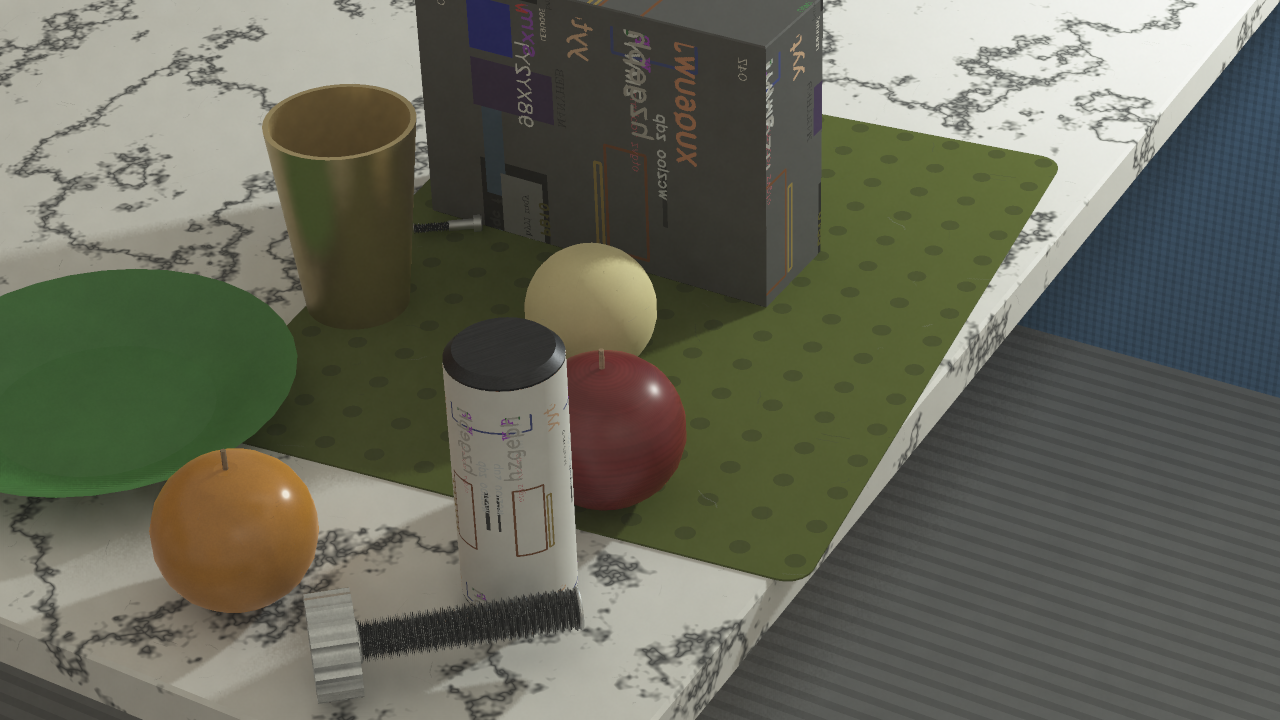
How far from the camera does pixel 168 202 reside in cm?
151.5

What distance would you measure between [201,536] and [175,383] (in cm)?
20.1

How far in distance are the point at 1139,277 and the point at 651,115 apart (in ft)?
4.686

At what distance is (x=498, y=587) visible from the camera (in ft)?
3.907

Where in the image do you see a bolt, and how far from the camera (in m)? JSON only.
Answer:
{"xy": [451, 225], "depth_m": 1.472}

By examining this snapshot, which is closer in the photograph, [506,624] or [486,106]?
[506,624]

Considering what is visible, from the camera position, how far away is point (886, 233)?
4.802 feet

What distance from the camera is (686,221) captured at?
1404mm

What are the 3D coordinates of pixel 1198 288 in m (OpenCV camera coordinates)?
(0.559, -0.072, 2.687)

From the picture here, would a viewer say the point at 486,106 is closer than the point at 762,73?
No

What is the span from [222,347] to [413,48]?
34.8cm

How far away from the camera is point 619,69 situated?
1.374 meters

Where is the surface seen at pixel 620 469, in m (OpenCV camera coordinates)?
(-0.009, 0.050, 1.228)

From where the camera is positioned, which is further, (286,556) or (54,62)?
(54,62)

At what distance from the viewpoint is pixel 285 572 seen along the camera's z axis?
1.189 metres

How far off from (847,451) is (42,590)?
0.386 meters

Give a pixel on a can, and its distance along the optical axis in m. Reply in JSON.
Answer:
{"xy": [510, 459], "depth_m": 1.149}

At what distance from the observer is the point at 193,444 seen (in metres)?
1.312

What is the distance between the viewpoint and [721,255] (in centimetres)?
140.3
